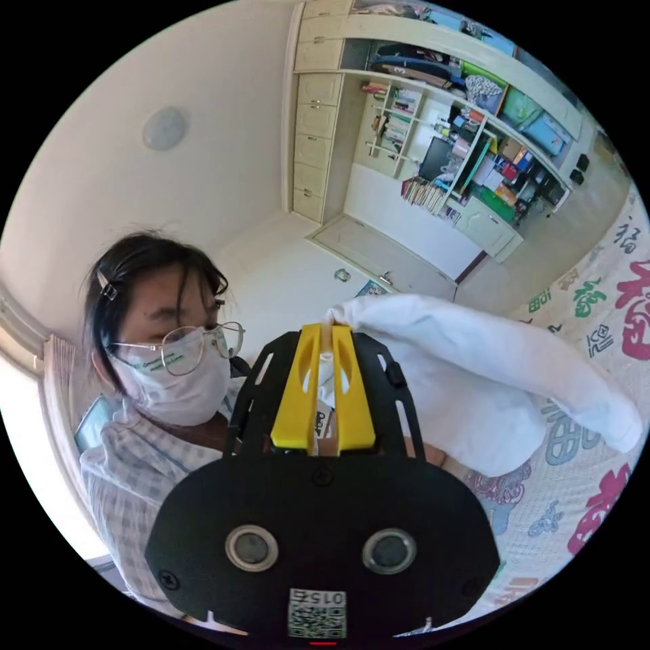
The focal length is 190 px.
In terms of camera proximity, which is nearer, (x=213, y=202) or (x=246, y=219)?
(x=213, y=202)

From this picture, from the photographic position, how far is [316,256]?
80.98 inches

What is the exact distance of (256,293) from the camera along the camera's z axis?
1788mm

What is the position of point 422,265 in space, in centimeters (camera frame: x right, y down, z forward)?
(125.8, -87.5, 224.8)

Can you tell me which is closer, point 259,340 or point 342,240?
point 259,340

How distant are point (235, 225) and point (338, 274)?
1.31 m

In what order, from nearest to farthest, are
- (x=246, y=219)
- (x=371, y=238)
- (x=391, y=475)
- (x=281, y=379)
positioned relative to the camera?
(x=391, y=475), (x=281, y=379), (x=246, y=219), (x=371, y=238)

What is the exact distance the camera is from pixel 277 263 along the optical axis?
1.96m

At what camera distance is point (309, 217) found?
7.499ft

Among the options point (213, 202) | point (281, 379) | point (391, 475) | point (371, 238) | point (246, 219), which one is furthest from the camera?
point (371, 238)

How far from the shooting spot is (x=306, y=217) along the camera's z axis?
7.566 ft

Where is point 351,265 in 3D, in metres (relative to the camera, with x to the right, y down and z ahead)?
(0.274, -0.751, 2.074)

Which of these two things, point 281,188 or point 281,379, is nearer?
point 281,379

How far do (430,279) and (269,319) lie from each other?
1.99 m

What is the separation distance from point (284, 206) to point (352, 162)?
1.07m

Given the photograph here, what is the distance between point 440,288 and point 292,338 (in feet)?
8.46

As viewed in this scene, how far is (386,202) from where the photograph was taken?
196.4 cm

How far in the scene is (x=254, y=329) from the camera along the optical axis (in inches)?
65.13

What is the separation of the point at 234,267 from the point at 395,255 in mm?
1938

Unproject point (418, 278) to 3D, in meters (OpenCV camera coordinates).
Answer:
(1.135, -0.651, 2.145)

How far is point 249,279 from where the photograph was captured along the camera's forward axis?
6.010ft

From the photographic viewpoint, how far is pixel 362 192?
2032 millimetres

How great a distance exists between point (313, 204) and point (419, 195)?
131.2 centimetres
